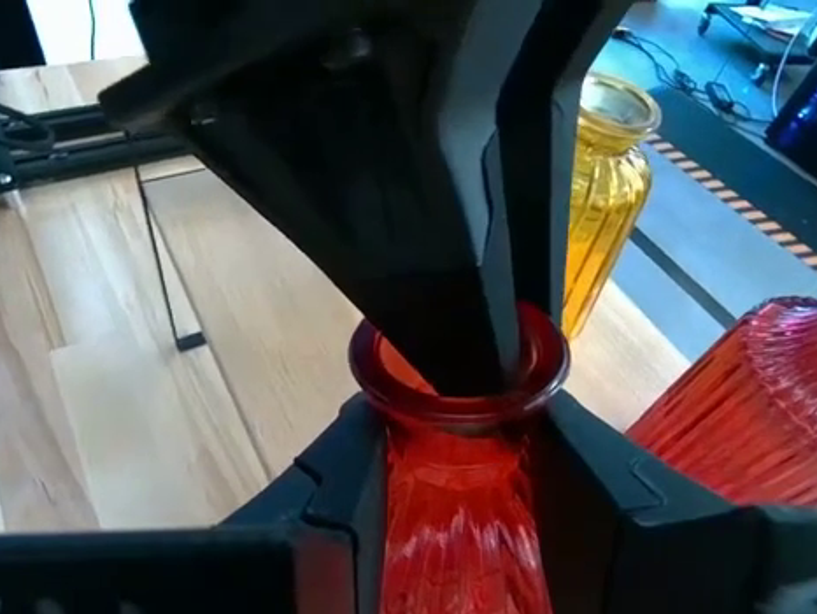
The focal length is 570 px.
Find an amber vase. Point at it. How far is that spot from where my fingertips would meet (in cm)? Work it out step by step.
Where the fingertips would meet: at (454, 414), depth ~ 10.9 cm
Amber vase: at (619, 113), depth ~ 19.5 cm
Ahead = object depth - fingertip depth = 19.5 - 10.9 = 8.6 cm
Right of the fingertips ~ 6.5 cm
Down from the fingertips ~ -8.9 cm
Total distance = sqrt(ahead**2 + right**2 + down**2) = sqrt(8.6**2 + 6.5**2 + (-8.9)**2) = 14.0 cm
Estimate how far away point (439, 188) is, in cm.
7.3
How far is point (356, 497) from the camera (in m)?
0.066
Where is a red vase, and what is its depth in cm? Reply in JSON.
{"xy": [802, 418], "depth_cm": 14.8}
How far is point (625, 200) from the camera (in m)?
0.201
